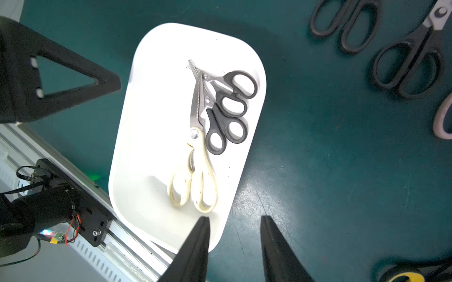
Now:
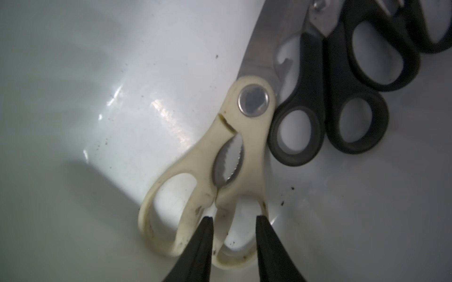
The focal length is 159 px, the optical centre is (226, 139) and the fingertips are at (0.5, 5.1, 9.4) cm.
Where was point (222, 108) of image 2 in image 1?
[187, 140]
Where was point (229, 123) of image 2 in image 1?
[190, 144]
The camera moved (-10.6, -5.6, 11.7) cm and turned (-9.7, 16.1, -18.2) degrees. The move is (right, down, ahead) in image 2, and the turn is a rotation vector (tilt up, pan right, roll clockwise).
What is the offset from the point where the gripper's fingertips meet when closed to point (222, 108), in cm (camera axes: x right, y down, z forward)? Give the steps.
Match in image 1: (187, 140)
Lens distortion: small
Corrected for the turn = (187, 140) rotated by (9.7, -16.1, 18.2) degrees = (140, 90)
Shift in x = 140 − 222 = -82 px
Pixels from centre = 140 − 226 = -86 px
Depth = (focal length × move right − pixels from centre × move ahead) ÷ shift = (159 × (-10.6) − (-86) × 11.7) ÷ (-82) = (-1685.4 − (-1006.2)) ÷ (-82) = -679.2 ÷ (-82) = 8.3 cm
Right of the camera = (x − centre x) × depth ÷ focal length = (222 − 226) × 8.3 ÷ 159 = -0.2 cm
Down from the camera = (y − centre y) × depth ÷ focal length = (108 − 139) × 8.3 ÷ 159 = -1.6 cm
From the fingertips = (right, down, depth) − fingertips = (-0.2, -1.6, 8.3) − (0.5, 5.1, 9.4) = (-0.7, -6.7, -1.1) cm
Would closing now pinch that exact spot? no
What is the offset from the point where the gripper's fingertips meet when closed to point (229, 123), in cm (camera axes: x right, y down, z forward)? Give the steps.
Match in image 1: (190, 144)
Lens distortion: small
Corrected for the turn = (190, 144) rotated by (9.7, -16.1, 18.2) degrees = (143, 95)
Shift in x = 143 − 229 = -86 px
Pixels from centre = 143 − 226 = -83 px
Depth = (focal length × move right − pixels from centre × move ahead) ÷ shift = (159 × (-10.6) − (-83) × 11.7) ÷ (-86) = (-1685.4 − (-971.1)) ÷ (-86) = -714.3 ÷ (-86) = 8.3 cm
Right of the camera = (x − centre x) × depth ÷ focal length = (229 − 226) × 8.3 ÷ 159 = 0.2 cm
Down from the camera = (y − centre y) × depth ÷ focal length = (123 − 139) × 8.3 ÷ 159 = -0.8 cm
From the fingertips = (right, down, depth) − fingertips = (0.2, -0.8, 8.3) − (0.5, 5.1, 9.4) = (-0.3, -5.9, -1.1) cm
Would closing now pinch that exact spot? no
